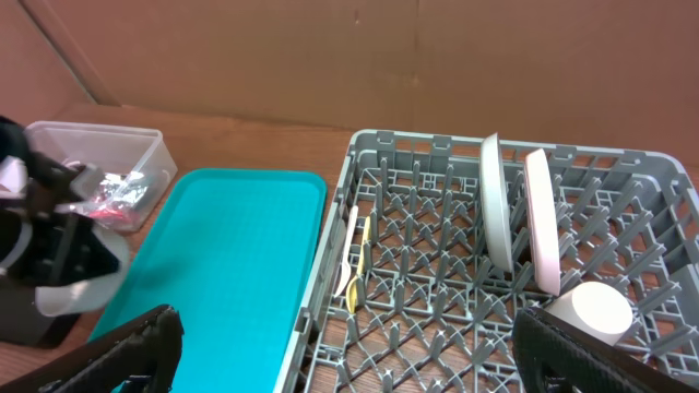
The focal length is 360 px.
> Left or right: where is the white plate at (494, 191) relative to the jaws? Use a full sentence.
In this image, the white plate at (494, 191) sits on the gripper's right.
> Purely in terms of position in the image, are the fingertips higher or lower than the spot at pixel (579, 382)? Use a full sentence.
In the image, the fingertips appear higher than the spot at pixel (579, 382).
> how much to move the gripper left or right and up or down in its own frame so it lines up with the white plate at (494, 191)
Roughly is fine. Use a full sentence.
To line the gripper up with the white plate at (494, 191) in its own frame, it should move 16 cm to the right and 9 cm down.
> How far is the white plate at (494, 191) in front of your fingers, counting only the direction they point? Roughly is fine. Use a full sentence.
In the pointing direction, the distance still to close between the jaws and the white plate at (494, 191) is 29 cm.
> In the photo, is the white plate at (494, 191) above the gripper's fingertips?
Yes.
